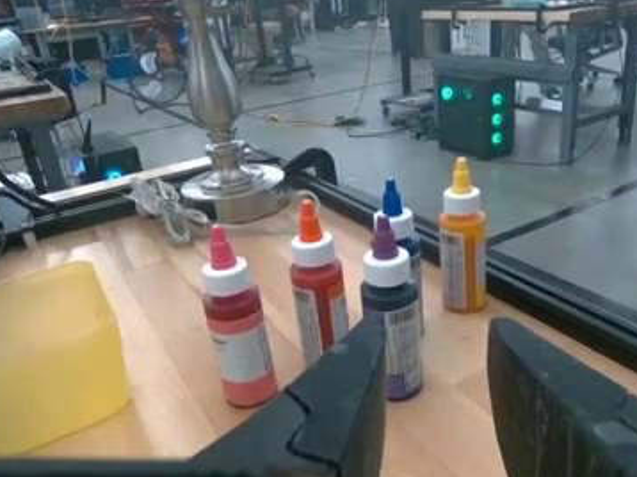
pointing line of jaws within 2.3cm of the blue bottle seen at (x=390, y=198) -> No.
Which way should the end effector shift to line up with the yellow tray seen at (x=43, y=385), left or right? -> Left.
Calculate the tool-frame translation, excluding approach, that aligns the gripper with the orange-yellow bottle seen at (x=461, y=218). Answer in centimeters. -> 5cm to the right; 6cm down.
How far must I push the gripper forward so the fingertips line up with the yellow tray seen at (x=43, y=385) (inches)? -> 8in.
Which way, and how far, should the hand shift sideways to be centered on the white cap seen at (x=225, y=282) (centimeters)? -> 10cm to the left.
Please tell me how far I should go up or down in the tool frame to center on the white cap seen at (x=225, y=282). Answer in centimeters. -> 7cm down.
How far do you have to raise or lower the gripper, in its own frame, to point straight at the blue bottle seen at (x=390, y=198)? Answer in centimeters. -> 4cm down.
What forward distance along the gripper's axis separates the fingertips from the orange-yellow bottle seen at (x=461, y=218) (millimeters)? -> 316mm.
